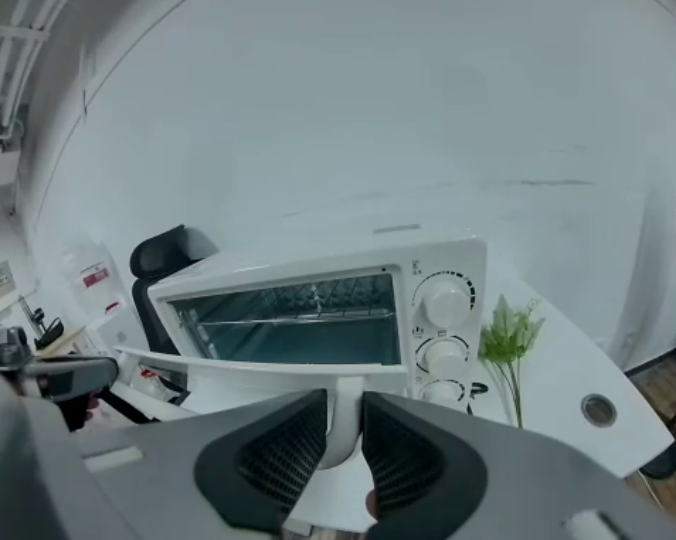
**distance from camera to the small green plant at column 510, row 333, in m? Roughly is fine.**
Depth: 0.28 m.

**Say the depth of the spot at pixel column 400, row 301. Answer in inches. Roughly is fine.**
Depth: 7 in.

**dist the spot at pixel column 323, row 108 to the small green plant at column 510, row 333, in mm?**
Approximately 697 mm.

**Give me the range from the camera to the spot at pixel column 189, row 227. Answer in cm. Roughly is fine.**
The spot at pixel column 189, row 227 sits about 76 cm away.

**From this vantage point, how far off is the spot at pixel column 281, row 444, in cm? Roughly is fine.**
7 cm from the camera.

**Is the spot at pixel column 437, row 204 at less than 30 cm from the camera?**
no

